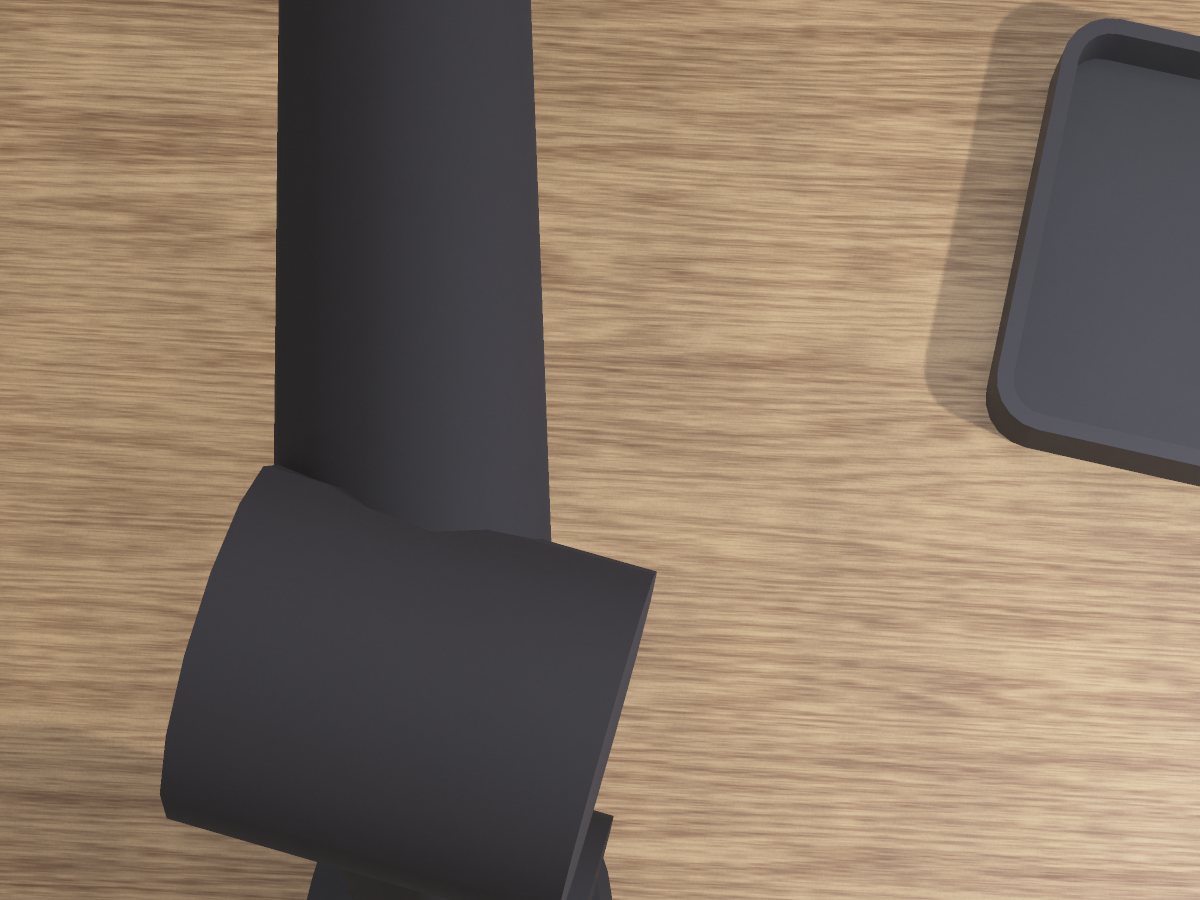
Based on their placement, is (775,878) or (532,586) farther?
(775,878)

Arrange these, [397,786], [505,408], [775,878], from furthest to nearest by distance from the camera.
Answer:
[775,878] → [505,408] → [397,786]

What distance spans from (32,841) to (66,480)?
126 mm

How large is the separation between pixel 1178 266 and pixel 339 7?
1.563 ft

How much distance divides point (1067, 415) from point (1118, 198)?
82 mm

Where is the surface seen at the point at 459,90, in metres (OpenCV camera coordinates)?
(-0.030, -0.076, 0.592)

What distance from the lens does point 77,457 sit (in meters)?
0.986

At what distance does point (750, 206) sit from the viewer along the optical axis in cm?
100.6

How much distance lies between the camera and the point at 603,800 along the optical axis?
961 millimetres

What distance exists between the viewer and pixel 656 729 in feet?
3.171

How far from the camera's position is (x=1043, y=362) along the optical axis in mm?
991

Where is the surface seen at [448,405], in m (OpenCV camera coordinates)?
(-0.030, -0.009, 0.558)

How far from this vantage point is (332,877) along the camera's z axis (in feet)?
2.707

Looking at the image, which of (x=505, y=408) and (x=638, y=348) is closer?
(x=505, y=408)

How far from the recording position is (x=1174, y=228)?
3.285 ft

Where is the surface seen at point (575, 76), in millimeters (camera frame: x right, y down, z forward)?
(-9, -135, 1016)

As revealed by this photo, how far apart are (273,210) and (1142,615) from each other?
0.339 metres

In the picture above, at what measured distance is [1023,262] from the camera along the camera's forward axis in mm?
972

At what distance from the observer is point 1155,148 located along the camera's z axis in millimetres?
1008

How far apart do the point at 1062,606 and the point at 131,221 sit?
35.7cm

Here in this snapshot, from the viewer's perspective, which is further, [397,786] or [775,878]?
[775,878]

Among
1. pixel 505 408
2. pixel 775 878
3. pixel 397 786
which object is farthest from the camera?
pixel 775 878

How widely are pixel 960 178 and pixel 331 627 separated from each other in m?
0.532
